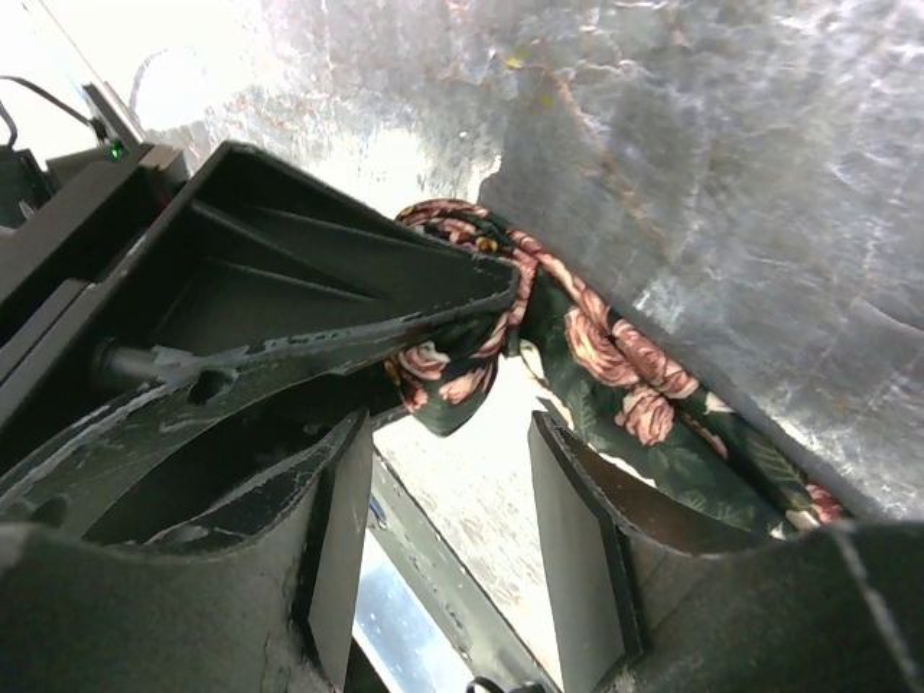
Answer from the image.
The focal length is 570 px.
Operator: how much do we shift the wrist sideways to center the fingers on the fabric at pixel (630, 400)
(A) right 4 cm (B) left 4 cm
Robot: A
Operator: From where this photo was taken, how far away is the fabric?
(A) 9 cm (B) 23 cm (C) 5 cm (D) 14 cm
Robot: D
